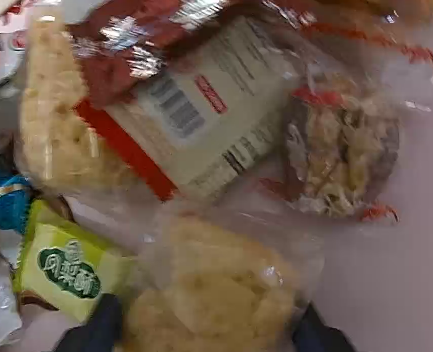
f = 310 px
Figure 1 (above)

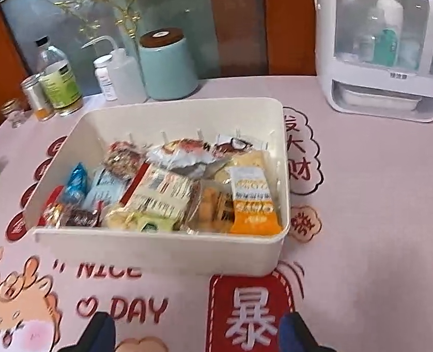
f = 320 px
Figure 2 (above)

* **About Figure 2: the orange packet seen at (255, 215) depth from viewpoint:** 31.5 centimeters.
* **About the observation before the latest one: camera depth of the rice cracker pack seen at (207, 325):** 9.2 centimeters.
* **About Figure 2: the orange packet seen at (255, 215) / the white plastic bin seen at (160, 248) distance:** 10.3 centimeters.
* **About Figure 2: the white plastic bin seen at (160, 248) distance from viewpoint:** 31.1 centimeters.
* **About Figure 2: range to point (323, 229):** 37.9 centimeters.
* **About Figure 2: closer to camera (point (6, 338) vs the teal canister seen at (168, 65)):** Point (6, 338).
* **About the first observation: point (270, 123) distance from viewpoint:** 10.8 centimeters.
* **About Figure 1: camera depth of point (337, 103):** 9.6 centimeters.
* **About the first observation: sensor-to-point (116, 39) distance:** 8.5 centimeters.
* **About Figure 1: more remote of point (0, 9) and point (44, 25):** Point (0, 9).
